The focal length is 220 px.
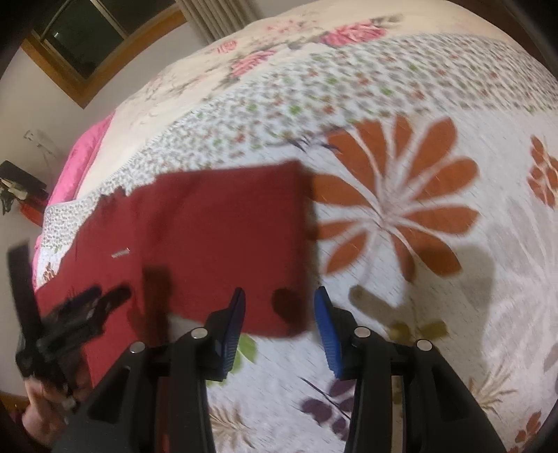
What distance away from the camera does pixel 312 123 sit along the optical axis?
0.615 feet

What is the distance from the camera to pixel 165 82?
57.1 centimetres

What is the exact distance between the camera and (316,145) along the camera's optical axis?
7.18 inches

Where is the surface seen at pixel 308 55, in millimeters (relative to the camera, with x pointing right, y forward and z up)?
(45, 234, 273)

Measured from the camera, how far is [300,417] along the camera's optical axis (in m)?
0.15

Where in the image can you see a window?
(87,38)

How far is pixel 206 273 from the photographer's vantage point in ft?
0.66

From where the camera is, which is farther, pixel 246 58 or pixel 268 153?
pixel 246 58

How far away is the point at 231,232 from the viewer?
7.70 inches

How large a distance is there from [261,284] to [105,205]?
454mm

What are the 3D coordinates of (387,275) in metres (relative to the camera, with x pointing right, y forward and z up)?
(0.084, 0.149, -0.030)

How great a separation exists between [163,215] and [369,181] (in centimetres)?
22.4

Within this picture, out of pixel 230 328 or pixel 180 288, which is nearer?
pixel 230 328

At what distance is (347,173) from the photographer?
168 millimetres

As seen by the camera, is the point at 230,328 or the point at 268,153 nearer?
the point at 230,328

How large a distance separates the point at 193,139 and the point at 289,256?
0.22m

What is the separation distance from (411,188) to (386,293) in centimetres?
8.6

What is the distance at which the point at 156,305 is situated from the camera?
9.04 inches

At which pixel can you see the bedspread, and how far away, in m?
(435, 278), 0.133 m
